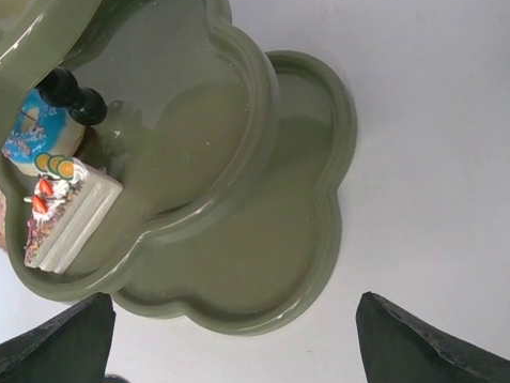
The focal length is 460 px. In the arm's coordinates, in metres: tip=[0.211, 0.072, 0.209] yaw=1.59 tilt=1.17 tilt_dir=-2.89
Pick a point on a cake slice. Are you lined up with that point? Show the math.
Cake slice: pixel (77, 193)
Spot straight below the gripper: (374, 328)
Gap right in the picture ~ -0.136 m
Gap up in the picture ~ 0.076 m
Picture right, in the arm's axes = (cos(yaw), sin(yaw)) = (cos(1.59), sin(1.59)) = (-0.019, 1.000)
Picture up, in the arm's axes = (-sin(yaw), cos(yaw)) = (-1.000, -0.019)
Move = gap right * picture right + gap up * picture up = -0.136 * (-0.019, 1.000) + 0.076 * (-1.000, -0.019) = (-0.073, -0.137) m
Target = tip + move = (0.211, 0.072) + (-0.073, -0.137) = (0.138, -0.065) m
Distance to move = sqrt((-0.073)**2 + (-0.137)**2) = 0.155 m
Lined up (within 0.02 m)? 0.155 >= 0.02, so no
